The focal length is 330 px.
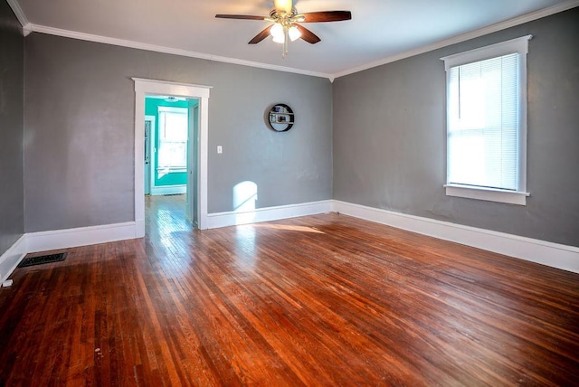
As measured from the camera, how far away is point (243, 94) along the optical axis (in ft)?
18.4

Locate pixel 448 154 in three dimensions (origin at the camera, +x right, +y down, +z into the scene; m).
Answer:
(2.22, -0.55, 4.62)

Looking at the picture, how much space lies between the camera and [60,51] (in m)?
4.12

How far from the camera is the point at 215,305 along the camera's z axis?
2719mm

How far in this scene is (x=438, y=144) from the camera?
477cm

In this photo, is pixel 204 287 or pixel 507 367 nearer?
pixel 507 367

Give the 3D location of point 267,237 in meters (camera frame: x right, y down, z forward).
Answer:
(-0.33, 0.64, 4.86)

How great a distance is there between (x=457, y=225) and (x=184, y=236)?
12.8 feet

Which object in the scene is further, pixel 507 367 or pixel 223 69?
pixel 223 69

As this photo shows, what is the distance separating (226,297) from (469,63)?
4.09m

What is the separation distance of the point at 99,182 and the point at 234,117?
226 centimetres

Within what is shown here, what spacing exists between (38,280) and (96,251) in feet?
3.15

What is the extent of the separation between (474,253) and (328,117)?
3.76 m

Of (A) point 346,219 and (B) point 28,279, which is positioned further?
(A) point 346,219

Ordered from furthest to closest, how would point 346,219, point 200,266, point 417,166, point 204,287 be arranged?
point 346,219, point 417,166, point 200,266, point 204,287

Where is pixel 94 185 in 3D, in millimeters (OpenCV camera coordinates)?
(-2611, -103, 4434)

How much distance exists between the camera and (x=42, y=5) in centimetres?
341

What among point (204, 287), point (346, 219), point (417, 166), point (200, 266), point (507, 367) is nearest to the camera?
point (507, 367)

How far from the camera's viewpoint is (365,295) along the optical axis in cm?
291

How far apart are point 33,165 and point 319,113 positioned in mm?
4649

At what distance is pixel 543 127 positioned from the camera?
364cm

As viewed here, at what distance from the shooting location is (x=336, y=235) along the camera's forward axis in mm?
4977

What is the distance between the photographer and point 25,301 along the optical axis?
2748mm
